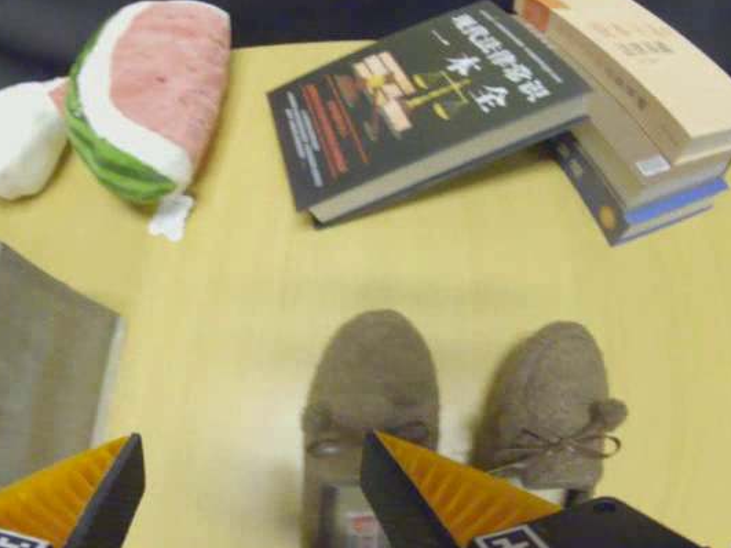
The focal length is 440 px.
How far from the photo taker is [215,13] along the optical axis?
41.8cm

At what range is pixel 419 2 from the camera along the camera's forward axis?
1.767 feet

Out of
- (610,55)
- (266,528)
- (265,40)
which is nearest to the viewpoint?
(266,528)

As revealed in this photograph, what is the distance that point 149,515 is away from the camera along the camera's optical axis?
258 mm

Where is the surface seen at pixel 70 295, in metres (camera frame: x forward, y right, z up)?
(0.265, -0.206, -0.021)

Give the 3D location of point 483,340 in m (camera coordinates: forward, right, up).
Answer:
(0.330, 0.093, -0.058)

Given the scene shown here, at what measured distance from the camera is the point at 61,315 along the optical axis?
254 millimetres

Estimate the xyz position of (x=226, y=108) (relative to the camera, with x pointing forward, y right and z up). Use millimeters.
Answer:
(462, -154, 221)

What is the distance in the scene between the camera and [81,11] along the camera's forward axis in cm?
48.1

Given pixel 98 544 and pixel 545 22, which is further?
pixel 545 22

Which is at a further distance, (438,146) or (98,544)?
(438,146)

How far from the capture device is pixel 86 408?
0.278 m

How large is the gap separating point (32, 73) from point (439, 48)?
0.749 metres

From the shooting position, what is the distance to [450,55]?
35.3cm

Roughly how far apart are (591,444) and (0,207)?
2.102ft

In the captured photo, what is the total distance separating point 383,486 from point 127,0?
2.477 ft

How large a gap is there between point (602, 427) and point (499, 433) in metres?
0.069

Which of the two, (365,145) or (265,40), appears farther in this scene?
(265,40)

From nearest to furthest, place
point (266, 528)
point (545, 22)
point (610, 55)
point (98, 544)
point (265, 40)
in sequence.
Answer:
point (98, 544), point (266, 528), point (610, 55), point (545, 22), point (265, 40)

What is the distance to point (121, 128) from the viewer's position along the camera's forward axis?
306 millimetres

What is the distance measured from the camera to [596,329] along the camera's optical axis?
1.084 feet

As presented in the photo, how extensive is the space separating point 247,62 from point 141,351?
439 millimetres

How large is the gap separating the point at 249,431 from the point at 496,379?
0.184 meters
